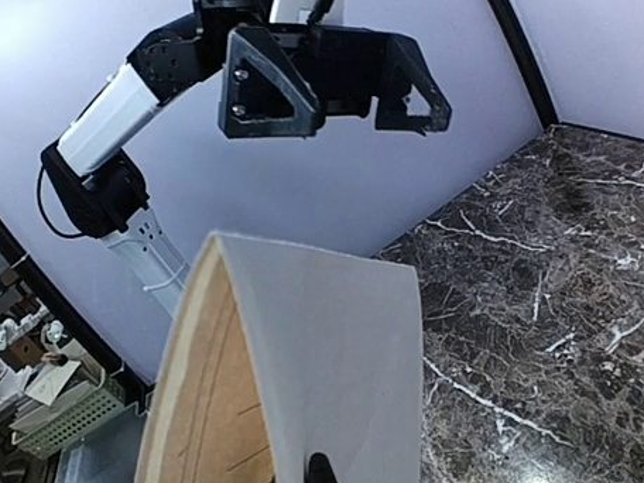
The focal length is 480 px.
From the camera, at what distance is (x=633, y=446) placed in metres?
0.35

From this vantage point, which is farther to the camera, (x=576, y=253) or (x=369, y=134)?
(x=369, y=134)

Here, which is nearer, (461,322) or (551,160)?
(461,322)

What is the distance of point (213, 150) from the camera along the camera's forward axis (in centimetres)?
78.2

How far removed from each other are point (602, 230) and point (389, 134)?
0.42m

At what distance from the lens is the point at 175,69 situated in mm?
370

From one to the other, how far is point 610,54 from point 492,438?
0.63 meters

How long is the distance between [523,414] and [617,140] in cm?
54.3

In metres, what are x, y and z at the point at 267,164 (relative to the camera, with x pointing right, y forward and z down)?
(-0.093, 0.816, -0.131)

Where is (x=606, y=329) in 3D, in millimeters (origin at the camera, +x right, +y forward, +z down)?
(321, 477, 101)

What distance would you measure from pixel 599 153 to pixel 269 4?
2.167 feet

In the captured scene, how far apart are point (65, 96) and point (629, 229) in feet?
2.86

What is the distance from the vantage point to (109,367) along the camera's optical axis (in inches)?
33.77

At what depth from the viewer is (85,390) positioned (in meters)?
0.83

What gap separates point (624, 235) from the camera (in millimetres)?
565

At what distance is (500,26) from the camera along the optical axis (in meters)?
0.86

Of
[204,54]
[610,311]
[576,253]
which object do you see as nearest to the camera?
[204,54]

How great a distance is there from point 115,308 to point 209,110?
0.40 metres

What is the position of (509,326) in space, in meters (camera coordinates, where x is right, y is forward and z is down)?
(0.233, 0.568, 0.107)

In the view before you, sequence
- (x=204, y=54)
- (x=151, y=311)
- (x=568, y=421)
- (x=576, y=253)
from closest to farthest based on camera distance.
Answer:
(x=204, y=54) < (x=568, y=421) < (x=576, y=253) < (x=151, y=311)

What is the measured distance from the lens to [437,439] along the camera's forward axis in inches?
19.42

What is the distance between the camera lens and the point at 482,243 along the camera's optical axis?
0.73m
